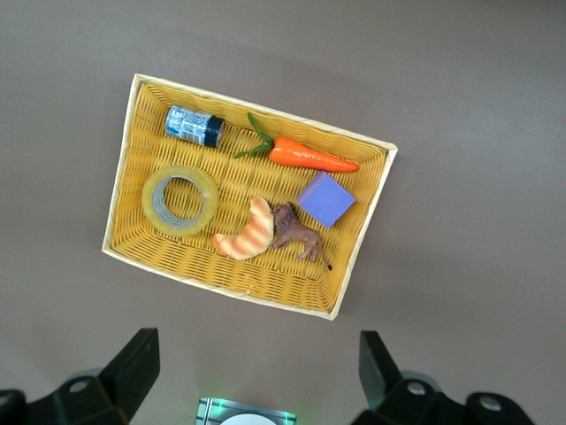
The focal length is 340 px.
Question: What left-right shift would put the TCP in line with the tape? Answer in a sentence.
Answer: Compared with the fingertips, the tape sits off to the side by 177 millimetres left.

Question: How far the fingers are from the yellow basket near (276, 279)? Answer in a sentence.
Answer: The separation between the fingertips and the yellow basket measures 425 millimetres.

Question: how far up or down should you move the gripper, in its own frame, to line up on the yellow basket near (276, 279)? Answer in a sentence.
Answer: The gripper's vertical error to the yellow basket near (276, 279), expressed in its own frame, is 100 millimetres down.

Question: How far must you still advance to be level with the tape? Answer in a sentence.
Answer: In the gripper's forward direction, the gap from the tips to the tape measures 381 millimetres.

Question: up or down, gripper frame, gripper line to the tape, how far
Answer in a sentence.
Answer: Aligning the fingers with the tape, as seen in the wrist camera, takes a vertical move of 5 millimetres up.

